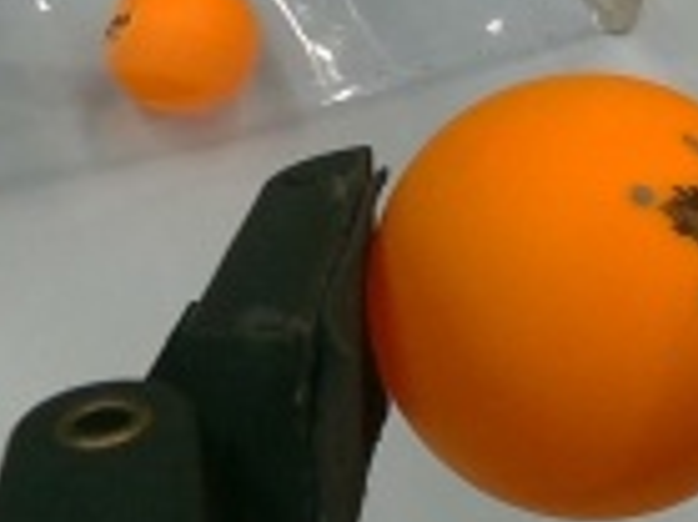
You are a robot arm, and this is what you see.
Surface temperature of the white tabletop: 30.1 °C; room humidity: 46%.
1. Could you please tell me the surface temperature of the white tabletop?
The surface temperature of the white tabletop is 30.1 °C.
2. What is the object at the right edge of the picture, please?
An orange ball
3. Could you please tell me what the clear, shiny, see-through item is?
A plastic bag
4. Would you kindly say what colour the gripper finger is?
Black
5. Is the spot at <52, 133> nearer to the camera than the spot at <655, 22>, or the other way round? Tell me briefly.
The spot at <52, 133>, by the look of it.
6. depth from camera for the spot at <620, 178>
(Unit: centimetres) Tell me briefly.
8.4 centimeters, roughly.
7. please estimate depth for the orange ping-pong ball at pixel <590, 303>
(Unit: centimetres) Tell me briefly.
8.1 centimeters.
